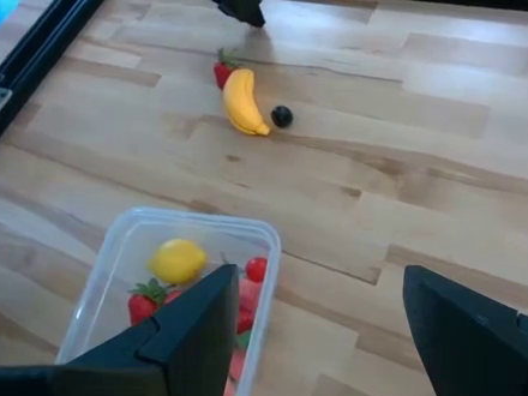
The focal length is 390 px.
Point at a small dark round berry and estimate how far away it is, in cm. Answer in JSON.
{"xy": [281, 114], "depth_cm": 43.6}
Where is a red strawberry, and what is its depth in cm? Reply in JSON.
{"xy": [250, 288], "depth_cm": 35.7}
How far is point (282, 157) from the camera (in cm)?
43.5
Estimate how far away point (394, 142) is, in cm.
41.2
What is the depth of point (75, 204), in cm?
47.5
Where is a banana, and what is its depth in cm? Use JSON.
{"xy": [241, 109], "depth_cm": 44.0}
